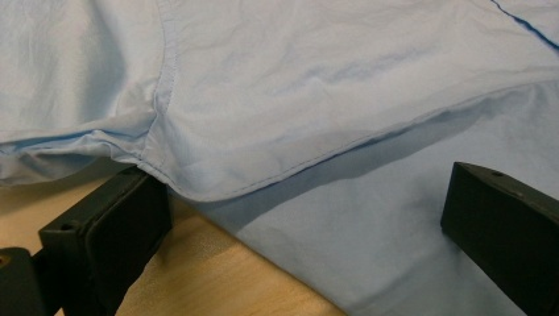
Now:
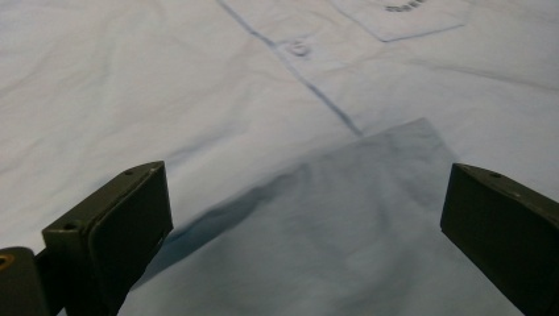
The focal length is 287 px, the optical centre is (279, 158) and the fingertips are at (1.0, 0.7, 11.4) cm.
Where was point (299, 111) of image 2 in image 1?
[508, 40]
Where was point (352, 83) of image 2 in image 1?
out of view
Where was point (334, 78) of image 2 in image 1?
[545, 14]
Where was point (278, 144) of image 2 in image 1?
[492, 67]
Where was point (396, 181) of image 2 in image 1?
out of view
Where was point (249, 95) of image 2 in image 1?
[455, 17]
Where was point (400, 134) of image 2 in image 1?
out of view
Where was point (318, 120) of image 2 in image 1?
[530, 52]
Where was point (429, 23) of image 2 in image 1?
out of view
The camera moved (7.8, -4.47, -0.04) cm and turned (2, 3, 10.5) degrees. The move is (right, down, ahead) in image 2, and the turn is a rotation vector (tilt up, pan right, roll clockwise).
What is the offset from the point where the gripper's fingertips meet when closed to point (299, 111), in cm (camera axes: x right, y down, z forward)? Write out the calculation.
Same point in image 1: (508, 40)
Lens distortion: small
With the camera's turn undone = (508, 40) rotated by (-2, -3, -10.5) degrees = (458, 19)
Shift in x = 458 - 299 = 159 px
Pixels from centre = 458 - 279 = 179 px
Depth = (focal length · move right - pixels from centre · move ahead) / shift = (287 · 7.8 - 179 · (-0.04)) / 159 = (2238.6 - (-7.16)) / 159 = 2245.76 / 159 = 14.1 cm
Right of the camera = (x - centre x) · depth / focal length = (299 - 279) · 14.1 / 287 = 1.0 cm
Down from the camera = (y - centre y) · depth / focal length = (111 - 158) · 14.1 / 287 = -2.3 cm
From the fingertips = (right, down, depth) - fingertips = (1.0, -2.3, 14.1) - (1.0, 0.7, 11.4) = (0.0, -3.0, 2.7) cm
Would the fingertips close on that exact spot? no
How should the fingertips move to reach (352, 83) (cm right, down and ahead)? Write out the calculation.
Same point in image 1: out of view, so can't triangulate
Depth ≈ 14.5 cm
Right of the camera = (x - centre x) · depth / focal length = (352 - 279) · 14.5 / 287 = 3.7 cm
Down from the camera = (y - centre y) · depth / focal length = (83 - 158) · 14.5 / 287 = -3.8 cm
From the fingertips = (right, down, depth) - fingertips = (3.7, -3.8, 14.5) - (1.0, 0.7, 11.4) = (2.7, -4.5, 3.1) cm
Would the fingertips close on that exact spot? no
